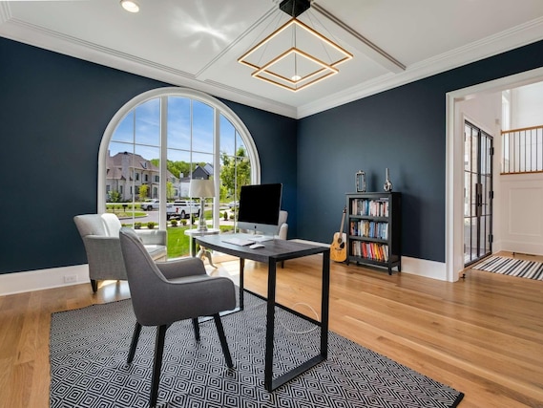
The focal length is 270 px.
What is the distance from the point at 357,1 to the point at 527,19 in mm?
1787

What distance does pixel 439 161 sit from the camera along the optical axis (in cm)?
350

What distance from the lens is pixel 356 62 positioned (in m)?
3.59

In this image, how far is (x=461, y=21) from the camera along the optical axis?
106 inches

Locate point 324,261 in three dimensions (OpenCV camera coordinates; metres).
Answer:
(0.34, 0.36, 1.73)

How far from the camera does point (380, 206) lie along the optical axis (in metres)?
3.91

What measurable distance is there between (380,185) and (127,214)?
3.69 m

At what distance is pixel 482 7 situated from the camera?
247 centimetres

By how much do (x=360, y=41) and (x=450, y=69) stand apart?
1325 millimetres

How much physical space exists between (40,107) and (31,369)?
2.82 metres

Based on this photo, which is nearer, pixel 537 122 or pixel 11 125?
pixel 11 125

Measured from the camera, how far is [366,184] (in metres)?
4.36

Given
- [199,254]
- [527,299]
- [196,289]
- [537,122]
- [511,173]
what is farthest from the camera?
[537,122]

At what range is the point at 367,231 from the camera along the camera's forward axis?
4037 mm

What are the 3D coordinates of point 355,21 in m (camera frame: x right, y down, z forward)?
(0.85, -1.83, 2.72)

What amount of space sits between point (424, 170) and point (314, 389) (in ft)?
10.6

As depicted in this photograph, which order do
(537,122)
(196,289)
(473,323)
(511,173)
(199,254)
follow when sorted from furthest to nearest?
(537,122) → (511,173) → (199,254) → (473,323) → (196,289)

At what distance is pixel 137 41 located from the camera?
125 inches

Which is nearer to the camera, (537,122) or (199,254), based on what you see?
(199,254)

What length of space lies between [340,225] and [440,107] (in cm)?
230

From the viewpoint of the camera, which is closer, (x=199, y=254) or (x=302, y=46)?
(x=302, y=46)

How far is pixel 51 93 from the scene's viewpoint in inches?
128

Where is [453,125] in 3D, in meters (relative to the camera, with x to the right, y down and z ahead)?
(2.30, -0.98, 3.37)
